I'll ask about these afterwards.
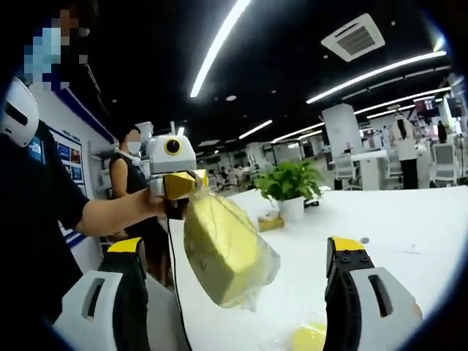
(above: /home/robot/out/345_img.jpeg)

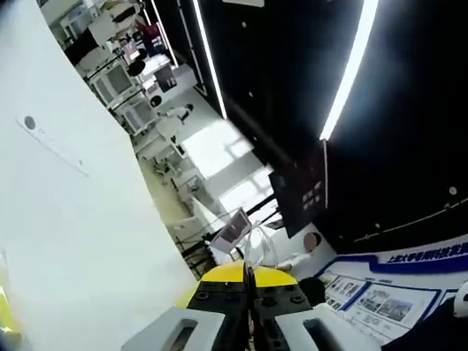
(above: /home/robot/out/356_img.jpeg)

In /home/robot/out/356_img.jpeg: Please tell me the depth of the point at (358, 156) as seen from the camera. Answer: Close to 7ft.
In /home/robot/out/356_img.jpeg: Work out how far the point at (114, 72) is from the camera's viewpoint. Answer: Estimated at 6ft.
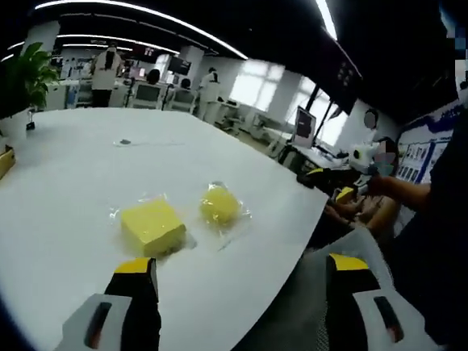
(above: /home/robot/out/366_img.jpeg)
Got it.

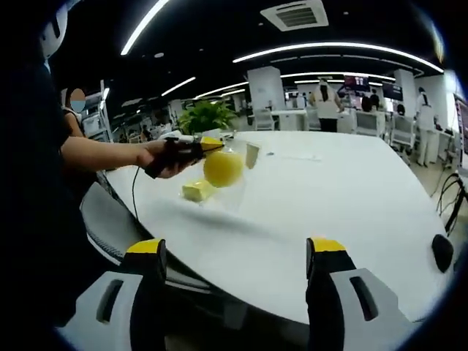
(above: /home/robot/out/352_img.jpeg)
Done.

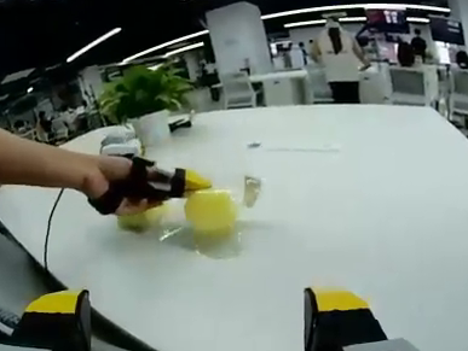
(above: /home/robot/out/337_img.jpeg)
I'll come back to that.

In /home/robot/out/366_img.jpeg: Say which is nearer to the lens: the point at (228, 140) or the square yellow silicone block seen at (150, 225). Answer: It's the square yellow silicone block seen at (150, 225).
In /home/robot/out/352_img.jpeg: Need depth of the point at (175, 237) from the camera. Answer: 1ft from the camera.
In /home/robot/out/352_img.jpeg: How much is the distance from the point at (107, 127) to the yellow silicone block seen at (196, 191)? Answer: About 7ft.
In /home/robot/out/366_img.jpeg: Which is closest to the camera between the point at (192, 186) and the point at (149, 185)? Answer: That would be the point at (149, 185).
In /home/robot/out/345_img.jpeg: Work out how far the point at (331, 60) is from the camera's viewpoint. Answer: 7ft from the camera.
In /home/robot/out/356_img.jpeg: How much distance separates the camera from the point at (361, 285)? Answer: 6ft or so.
